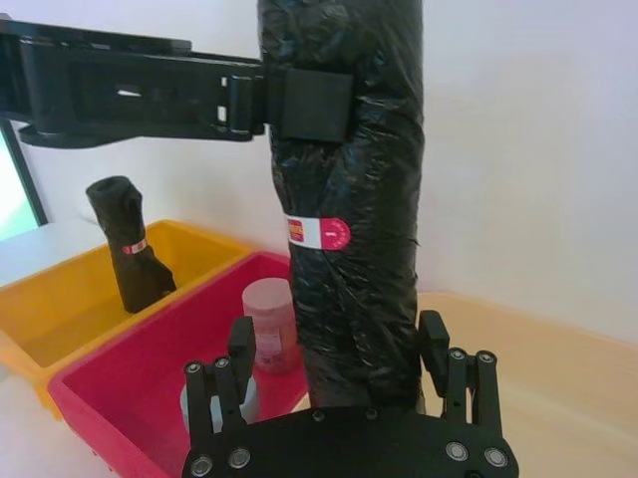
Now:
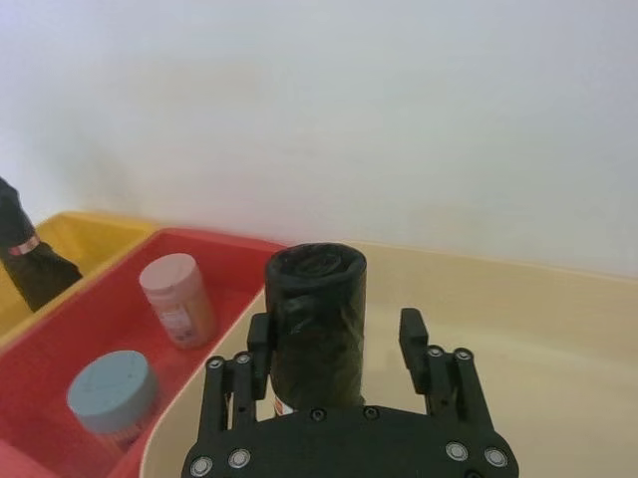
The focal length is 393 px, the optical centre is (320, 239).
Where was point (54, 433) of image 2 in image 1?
[139, 432]
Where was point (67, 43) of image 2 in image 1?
hidden
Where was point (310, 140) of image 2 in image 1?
[431, 190]
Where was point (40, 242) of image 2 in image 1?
[147, 245]
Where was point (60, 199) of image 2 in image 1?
[162, 208]
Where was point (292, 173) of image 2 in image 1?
hidden
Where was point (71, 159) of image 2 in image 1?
[183, 174]
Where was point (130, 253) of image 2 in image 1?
[228, 269]
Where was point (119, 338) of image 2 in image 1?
[204, 349]
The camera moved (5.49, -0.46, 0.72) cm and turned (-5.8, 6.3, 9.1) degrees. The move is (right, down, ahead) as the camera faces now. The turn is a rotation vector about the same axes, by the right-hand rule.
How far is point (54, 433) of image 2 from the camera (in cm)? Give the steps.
Same point in image 1: (139, 432)
Lens distortion: small
With the camera's turn undone = (139, 432) rotated by (5.8, -6.3, -9.1) degrees = (125, 423)
Disparity in x = 125 - 54 = 71 px
Pixels from centre = 125 - 320 = -195 px
Depth = (focal length × move right - pixels from centre × move ahead) / disparity = (393 × 5.49 - (-195) × 0.72) / 71 = (2157.57 - (-140.4)) / 71 = 2297.97 / 71 = 32.4 cm
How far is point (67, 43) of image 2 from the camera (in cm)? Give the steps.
Same point in image 1: hidden, so can't triangulate
Depth ≈ 37.6 cm
